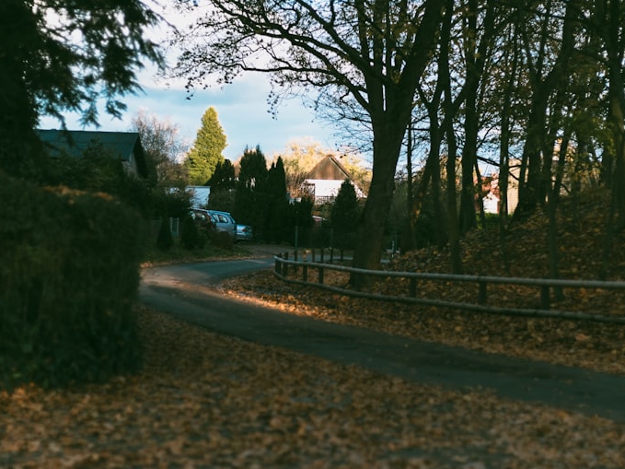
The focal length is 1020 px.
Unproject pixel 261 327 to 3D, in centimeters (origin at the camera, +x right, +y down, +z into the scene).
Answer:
(-81, 148, 1637)

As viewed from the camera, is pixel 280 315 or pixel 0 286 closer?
pixel 0 286

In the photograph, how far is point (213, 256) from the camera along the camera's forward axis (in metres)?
45.9

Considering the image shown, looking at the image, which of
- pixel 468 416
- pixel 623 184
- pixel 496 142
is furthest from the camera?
pixel 496 142

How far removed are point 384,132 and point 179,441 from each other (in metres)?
17.0

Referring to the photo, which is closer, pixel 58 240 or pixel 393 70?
pixel 58 240

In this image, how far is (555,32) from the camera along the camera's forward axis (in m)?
26.2

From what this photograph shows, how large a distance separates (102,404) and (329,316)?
37.3 ft

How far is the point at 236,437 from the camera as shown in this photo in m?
7.68

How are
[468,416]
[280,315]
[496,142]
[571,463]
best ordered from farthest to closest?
1. [496,142]
2. [280,315]
3. [468,416]
4. [571,463]

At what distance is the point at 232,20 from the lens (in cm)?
2334

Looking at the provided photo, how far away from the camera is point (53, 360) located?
9344mm

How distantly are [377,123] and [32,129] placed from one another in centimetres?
1311

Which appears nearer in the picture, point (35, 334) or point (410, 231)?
point (35, 334)

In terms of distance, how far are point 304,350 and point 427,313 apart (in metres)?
6.84

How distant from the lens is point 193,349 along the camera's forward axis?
12.8m

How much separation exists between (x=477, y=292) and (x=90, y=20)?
1289 cm

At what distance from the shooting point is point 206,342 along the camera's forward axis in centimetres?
1385

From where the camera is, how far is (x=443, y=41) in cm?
2282

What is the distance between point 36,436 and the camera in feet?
25.0

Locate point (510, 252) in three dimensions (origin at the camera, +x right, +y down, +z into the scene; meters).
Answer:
(5.32, 0.47, 27.43)

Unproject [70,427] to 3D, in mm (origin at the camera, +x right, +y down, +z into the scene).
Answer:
(-1874, 1489, 7973)

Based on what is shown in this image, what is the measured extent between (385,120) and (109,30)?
37.7 ft
